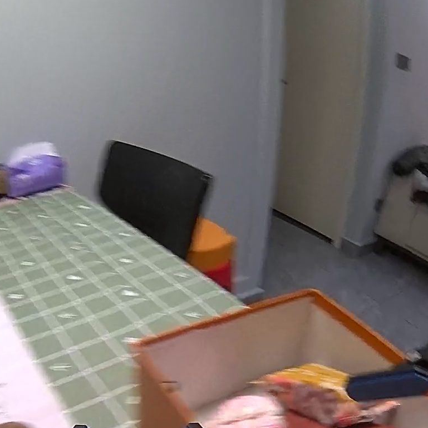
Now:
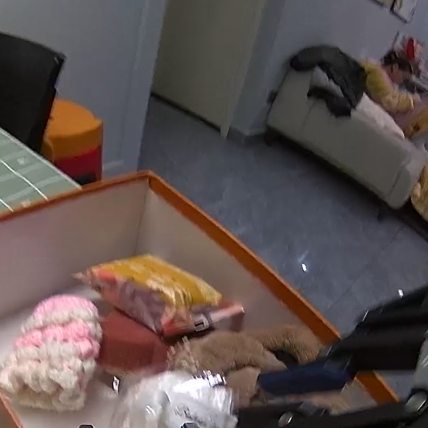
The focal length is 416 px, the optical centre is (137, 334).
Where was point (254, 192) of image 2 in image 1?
[368, 303]
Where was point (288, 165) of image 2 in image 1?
[397, 273]
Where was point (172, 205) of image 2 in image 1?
[334, 318]
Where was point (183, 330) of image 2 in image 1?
[354, 422]
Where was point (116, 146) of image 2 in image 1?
[242, 261]
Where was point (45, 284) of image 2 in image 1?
[226, 387]
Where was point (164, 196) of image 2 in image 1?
[328, 311]
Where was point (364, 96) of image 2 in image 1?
out of view
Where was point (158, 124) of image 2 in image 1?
[276, 239]
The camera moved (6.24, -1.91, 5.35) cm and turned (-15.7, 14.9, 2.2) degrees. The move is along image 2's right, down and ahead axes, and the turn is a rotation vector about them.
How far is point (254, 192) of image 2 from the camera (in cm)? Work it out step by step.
In image 1: (368, 303)
Lens distortion: too large to triangulate
Estimated depth ≈ 197.5 cm
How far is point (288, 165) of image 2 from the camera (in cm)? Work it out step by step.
In image 1: (397, 273)
Lens distortion: too large to triangulate
Estimated depth ≈ 225.6 cm
